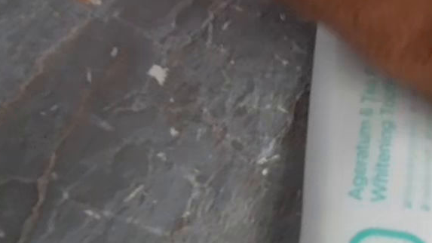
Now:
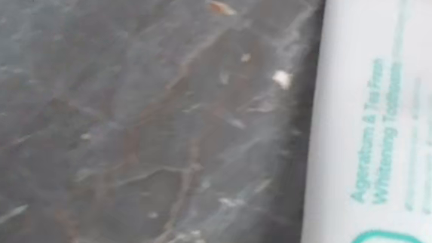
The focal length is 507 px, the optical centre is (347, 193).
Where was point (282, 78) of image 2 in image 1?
[157, 74]
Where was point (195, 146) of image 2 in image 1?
[53, 153]
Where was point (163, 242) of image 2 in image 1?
out of view
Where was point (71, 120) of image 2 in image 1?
out of view
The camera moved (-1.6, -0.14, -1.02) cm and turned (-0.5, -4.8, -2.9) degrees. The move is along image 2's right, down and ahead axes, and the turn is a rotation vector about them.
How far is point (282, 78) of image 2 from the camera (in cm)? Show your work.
In image 1: (157, 74)
Lens distortion: small, but non-square pixels can throw off triangulation
Depth by eye ≈ 13.0 cm
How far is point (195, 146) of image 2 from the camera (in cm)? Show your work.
In image 1: (53, 153)
Lens distortion: small
Without the rotation = (53, 153) rotated by (0.5, 4.8, 2.9) degrees = (109, 137)
Disparity in x = 109 - 195 = -86 px
Pixels from centre = 109 - 347 = -238 px
Depth = (focal length * move right - pixels from centre * move ahead) / disparity = (507 * (-1.6) - (-238) * (-1.02)) / (-86) = (-811.2 - 242.76) / (-86) = -1053.96 / (-86) = 12.3 cm
